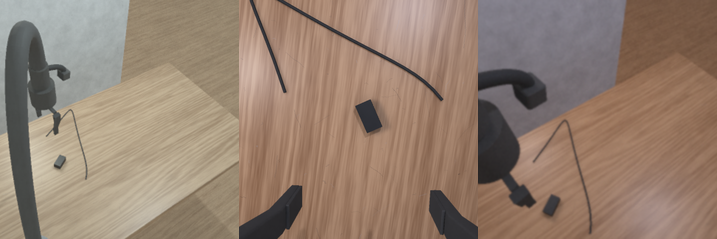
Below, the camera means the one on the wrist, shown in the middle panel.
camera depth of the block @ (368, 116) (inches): 14.1
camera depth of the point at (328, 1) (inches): 14.5
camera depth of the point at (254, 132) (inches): 15.4
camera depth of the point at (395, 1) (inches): 14.2
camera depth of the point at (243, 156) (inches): 15.5
